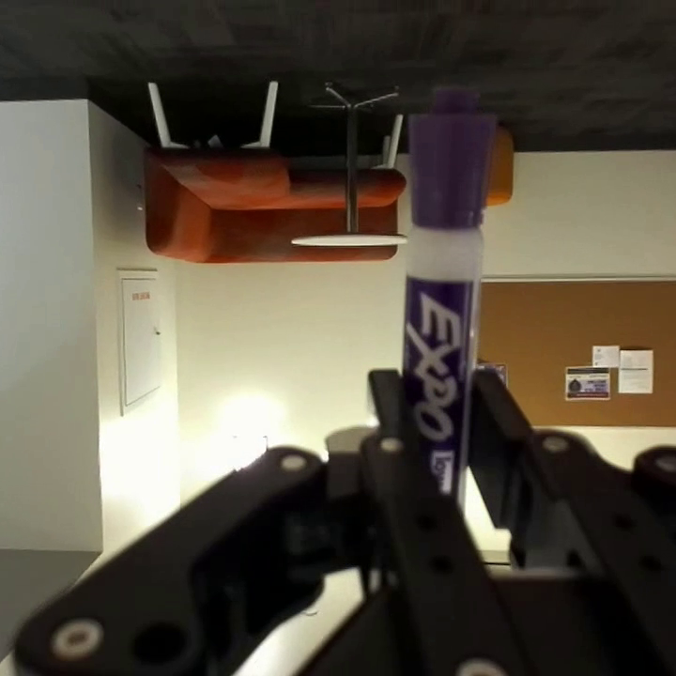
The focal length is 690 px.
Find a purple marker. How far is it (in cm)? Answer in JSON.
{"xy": [453, 132], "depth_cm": 13.5}
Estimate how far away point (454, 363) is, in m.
0.153
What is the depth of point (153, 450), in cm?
422.9
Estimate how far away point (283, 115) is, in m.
3.817
